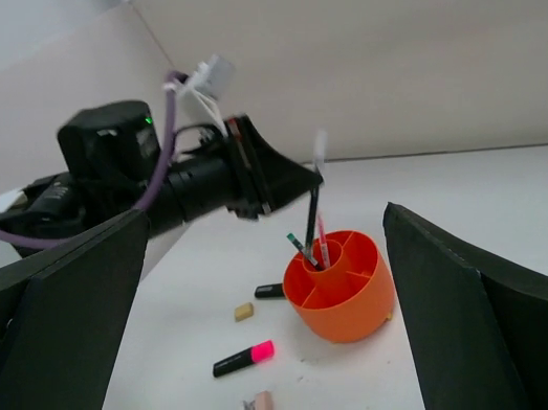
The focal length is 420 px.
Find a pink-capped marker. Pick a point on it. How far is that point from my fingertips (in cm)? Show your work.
Where the fingertips would meet: at (264, 215), depth: about 14.9 cm
Pink-capped marker: at (262, 351), depth: about 62.7 cm
Ahead = object depth - fingertip depth = 62.7 - 14.9 = 47.8 cm
Right of the fingertips: about -2.1 cm
Down from the fingertips: about 27.0 cm
Total distance = sqrt(ahead^2 + right^2 + down^2) = sqrt(47.8^2 + (-2.1)^2 + 27.0^2) = 54.9 cm
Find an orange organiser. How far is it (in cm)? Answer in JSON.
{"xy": [344, 300], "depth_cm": 57.3}
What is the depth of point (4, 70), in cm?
84.3
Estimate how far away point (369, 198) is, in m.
0.844
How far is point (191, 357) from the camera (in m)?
0.707
